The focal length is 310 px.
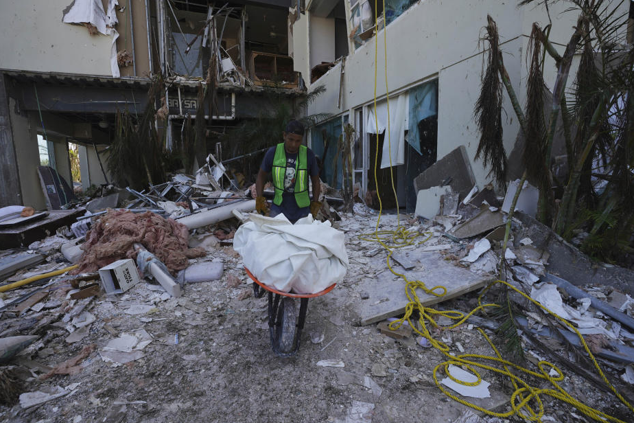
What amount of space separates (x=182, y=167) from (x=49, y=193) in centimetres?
398

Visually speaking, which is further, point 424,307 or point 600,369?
point 424,307

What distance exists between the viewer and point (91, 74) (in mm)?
9051

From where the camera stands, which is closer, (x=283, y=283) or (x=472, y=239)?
(x=283, y=283)

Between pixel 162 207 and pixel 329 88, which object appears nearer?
pixel 162 207

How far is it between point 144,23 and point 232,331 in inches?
439

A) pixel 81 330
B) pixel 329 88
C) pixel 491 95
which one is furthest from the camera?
pixel 329 88

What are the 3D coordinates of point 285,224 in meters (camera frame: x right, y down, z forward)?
(-0.21, 0.08, 2.02)

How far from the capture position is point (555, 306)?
106 inches

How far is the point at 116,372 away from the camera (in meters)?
2.10

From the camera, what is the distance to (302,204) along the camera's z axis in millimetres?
3086

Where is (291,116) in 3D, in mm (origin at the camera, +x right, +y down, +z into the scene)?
(-885, -3253, 10570)

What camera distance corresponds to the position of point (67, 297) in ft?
10.4

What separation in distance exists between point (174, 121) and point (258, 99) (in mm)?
2984

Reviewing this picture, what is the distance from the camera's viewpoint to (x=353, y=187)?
328 inches

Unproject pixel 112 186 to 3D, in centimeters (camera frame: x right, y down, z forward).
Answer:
(-623, -76, 936)

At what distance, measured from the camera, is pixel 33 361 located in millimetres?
2216

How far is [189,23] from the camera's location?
11.8 meters

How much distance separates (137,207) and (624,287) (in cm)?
811

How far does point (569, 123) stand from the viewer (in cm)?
295

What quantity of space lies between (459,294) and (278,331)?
1712 mm

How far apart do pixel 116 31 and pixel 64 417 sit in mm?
11218

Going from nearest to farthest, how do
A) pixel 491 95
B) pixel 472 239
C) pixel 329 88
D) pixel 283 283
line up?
pixel 283 283
pixel 491 95
pixel 472 239
pixel 329 88
